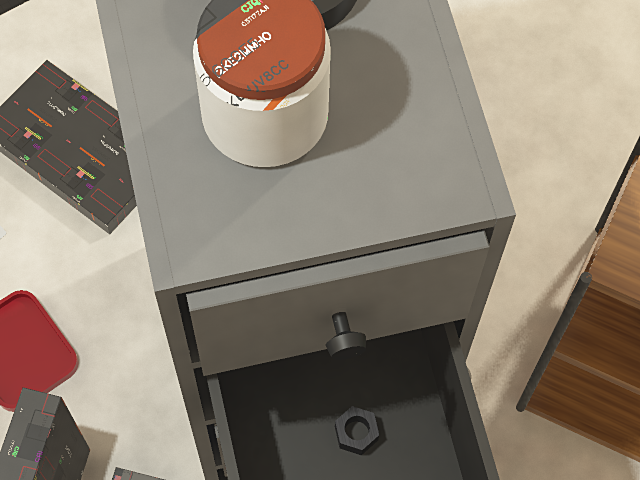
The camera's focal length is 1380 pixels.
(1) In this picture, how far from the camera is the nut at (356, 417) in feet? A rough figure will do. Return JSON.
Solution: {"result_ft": 4}
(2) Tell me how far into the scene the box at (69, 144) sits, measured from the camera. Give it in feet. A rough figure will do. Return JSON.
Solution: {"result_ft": 5}
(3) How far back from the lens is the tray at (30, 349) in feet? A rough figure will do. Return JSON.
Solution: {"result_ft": 5}
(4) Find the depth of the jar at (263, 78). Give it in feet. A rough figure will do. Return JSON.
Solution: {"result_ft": 3}
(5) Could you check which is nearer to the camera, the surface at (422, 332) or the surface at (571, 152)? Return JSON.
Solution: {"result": "surface at (422, 332)"}
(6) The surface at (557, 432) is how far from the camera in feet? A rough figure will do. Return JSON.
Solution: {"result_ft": 5}
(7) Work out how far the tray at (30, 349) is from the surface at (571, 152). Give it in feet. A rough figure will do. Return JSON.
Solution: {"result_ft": 2}
